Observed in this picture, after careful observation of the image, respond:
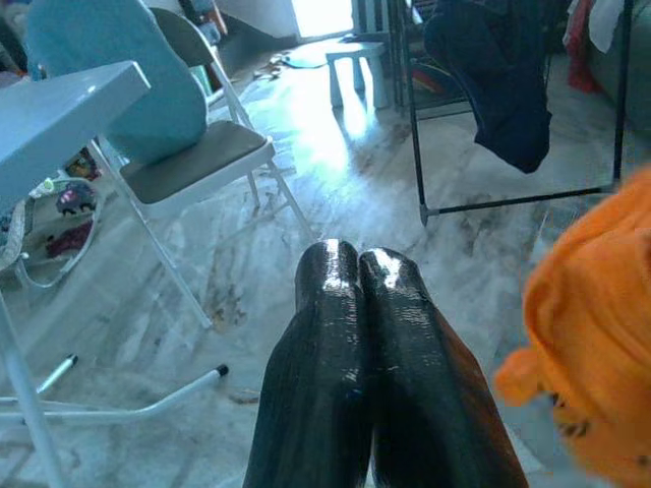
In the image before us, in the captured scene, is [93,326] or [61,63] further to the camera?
[93,326]

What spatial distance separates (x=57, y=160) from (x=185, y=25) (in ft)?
2.626

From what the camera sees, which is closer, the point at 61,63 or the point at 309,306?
the point at 309,306

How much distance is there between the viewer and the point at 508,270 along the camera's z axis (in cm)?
109.6

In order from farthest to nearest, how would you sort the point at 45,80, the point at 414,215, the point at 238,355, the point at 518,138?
the point at 414,215 → the point at 238,355 → the point at 518,138 → the point at 45,80

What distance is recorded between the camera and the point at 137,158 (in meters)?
1.079

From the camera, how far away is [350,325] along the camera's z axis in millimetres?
67

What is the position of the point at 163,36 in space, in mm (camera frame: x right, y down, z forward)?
(-433, -534, 1068)

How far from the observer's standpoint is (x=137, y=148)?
3.487 feet

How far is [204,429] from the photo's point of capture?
0.925m

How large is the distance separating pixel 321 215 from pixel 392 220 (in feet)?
0.820

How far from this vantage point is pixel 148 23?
105.1cm

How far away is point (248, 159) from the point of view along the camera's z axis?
3.374 feet

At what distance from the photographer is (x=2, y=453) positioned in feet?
3.216

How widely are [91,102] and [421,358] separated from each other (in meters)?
0.624

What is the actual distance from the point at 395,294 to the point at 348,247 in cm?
2.2

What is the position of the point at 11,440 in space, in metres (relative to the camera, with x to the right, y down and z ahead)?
(-0.776, 0.486, 1.004)

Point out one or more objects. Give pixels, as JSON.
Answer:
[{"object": "orange shirt", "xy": [595, 347]}, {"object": "black rack", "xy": [416, 140]}]
